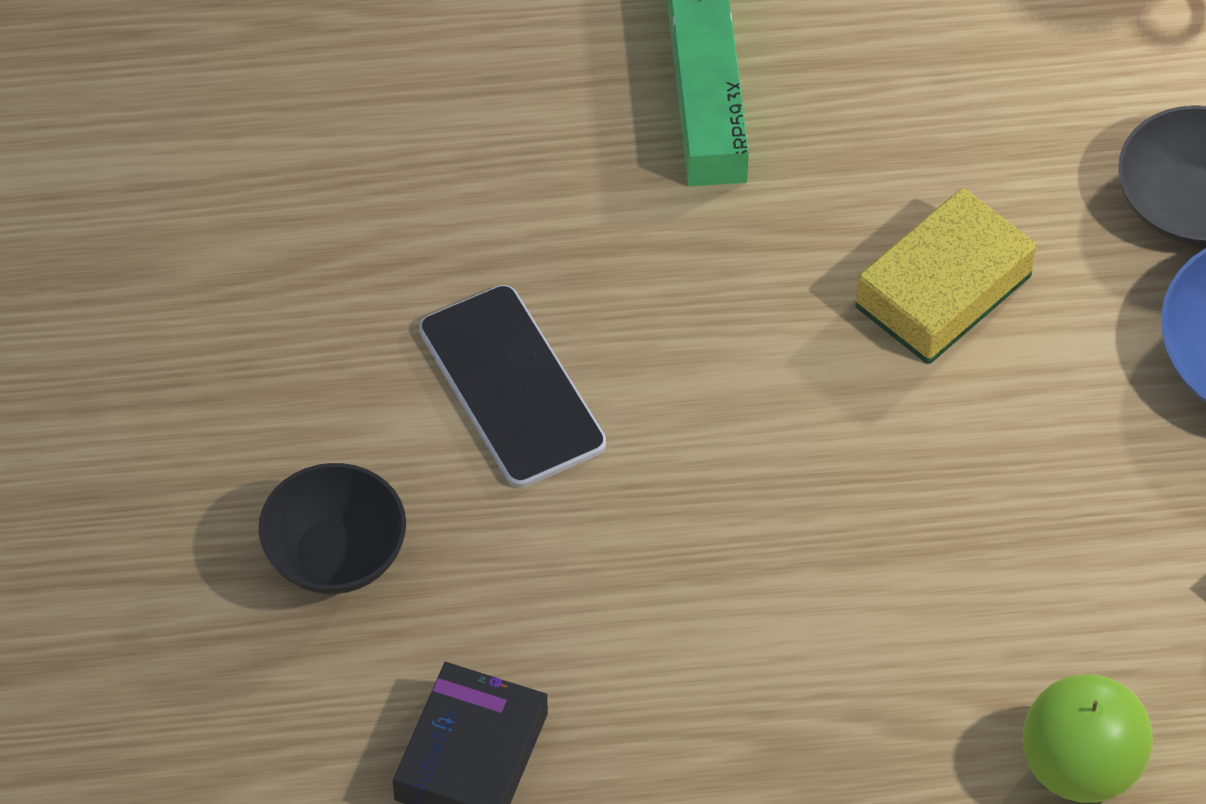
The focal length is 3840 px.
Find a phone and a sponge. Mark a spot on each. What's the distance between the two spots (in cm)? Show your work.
Phone: pixel (512, 386), depth ≈ 266.4 cm
Sponge: pixel (945, 275), depth ≈ 267.8 cm
Offset across the image ≈ 31.1 cm
Depth offset = 267.8 - 266.4 = 1.4 cm
Straight-line distance = √(offset across the image² + depth offset²) = √(31.1² + 1.4²) = 31.1 cm
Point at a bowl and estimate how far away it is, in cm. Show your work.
Location: (332, 527)
Edge pixels: (283, 575), (381, 478)
Span in pixels = √((381 - 283)² + (575 - 478)²) = 138 px
Physical span ≈ 9.3 cm
Distance from the camera = focal length · physical span / span in pixels = 3840 · 9.3 / 138 = 258.8 cm
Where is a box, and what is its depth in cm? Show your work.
Location: (470, 740)
Edge pixels: (417, 724), (524, 769)
Span in pixels = √((524 - 417)² + (769 - 724)²) = 116 px
Physical span ≈ 7.5 cm
Distance from the camera = focal length · physical span / span in pixels = 3840 · 7.5 / 116 = 248.3 cm
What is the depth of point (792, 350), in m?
2.691
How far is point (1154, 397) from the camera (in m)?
2.669
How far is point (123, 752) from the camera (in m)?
2.517
